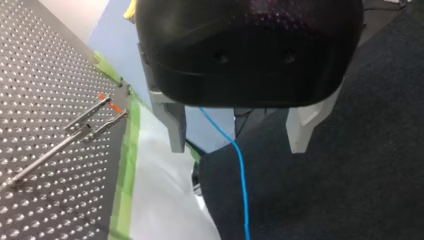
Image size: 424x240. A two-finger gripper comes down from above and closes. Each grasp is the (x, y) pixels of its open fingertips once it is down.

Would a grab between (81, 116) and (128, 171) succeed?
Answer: No

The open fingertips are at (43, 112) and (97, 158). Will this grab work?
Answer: No

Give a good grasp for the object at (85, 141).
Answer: [[83, 97], [108, 143]]

